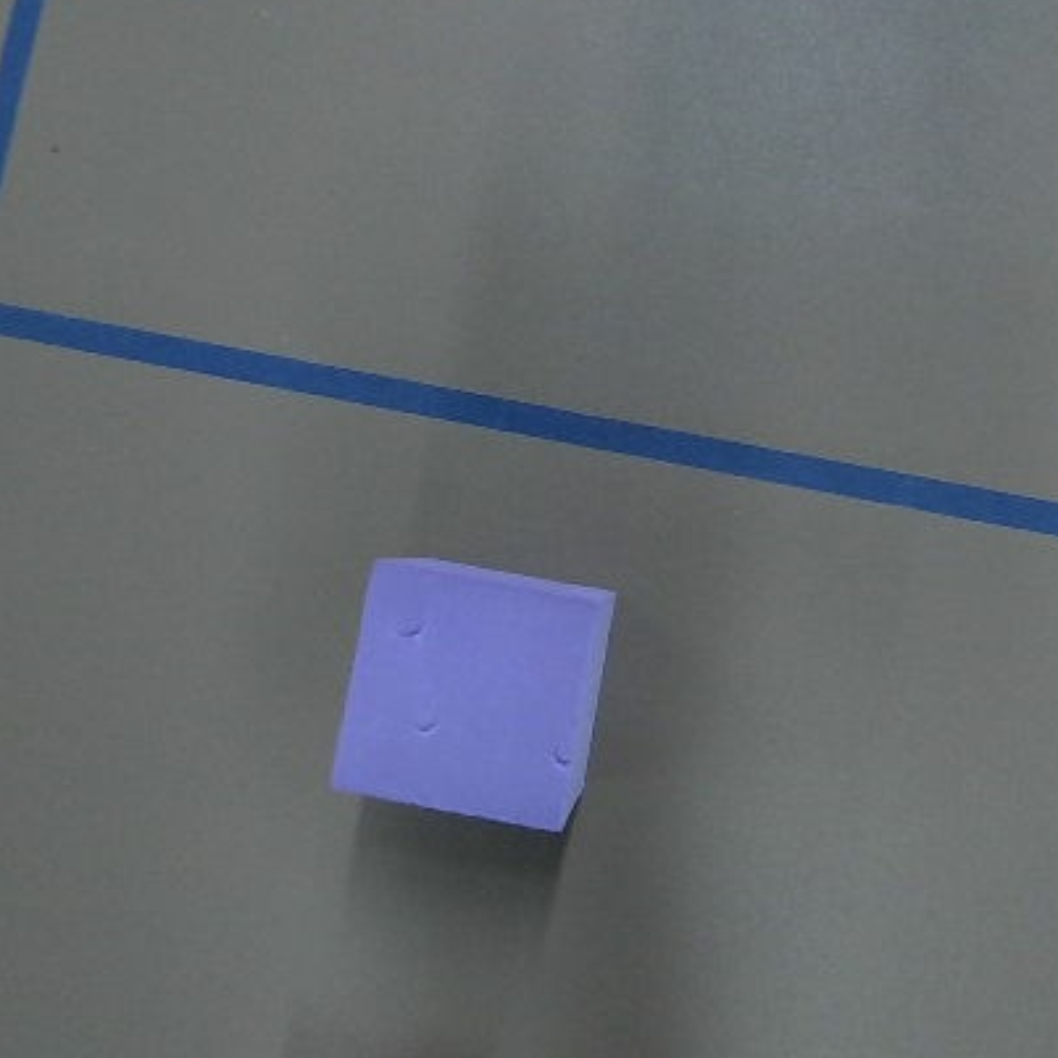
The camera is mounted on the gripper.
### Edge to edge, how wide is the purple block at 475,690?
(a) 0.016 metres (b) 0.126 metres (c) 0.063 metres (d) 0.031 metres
(c)

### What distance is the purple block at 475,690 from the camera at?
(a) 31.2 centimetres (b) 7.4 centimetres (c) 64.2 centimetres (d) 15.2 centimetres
(a)

